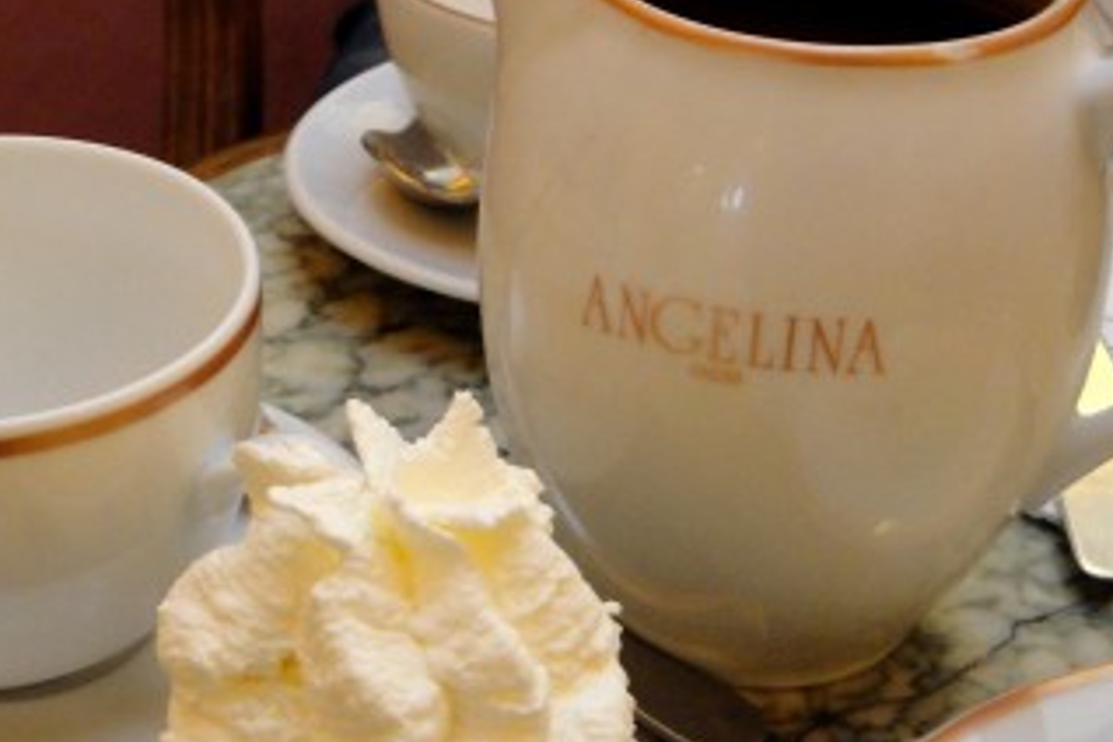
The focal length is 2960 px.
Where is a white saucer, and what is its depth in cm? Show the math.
Position in the image: (369, 197)
Endpoints: (316, 106), (467, 299)
Apparent span = sqrt((467 - 316)^2 + (299 - 106)^2) = 245 px
Real span ≈ 5.0 cm
Distance from the camera = focal length * real span / apparent span = 2960 * 5.0 / 245 = 60.4 cm
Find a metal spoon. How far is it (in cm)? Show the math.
Position in the image: (421, 166)
Endpoints: (365, 134), (477, 201)
Apparent span = sqrt((477 - 365)^2 + (201 - 134)^2) = 131 px
Real span ≈ 2.7 cm
Distance from the camera = focal length * real span / apparent span = 2960 * 2.7 / 131 = 61.0 cm
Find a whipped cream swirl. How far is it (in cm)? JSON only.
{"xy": [393, 726], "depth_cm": 38.7}
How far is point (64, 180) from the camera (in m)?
0.510
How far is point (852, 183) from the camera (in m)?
0.429
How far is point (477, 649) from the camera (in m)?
0.392
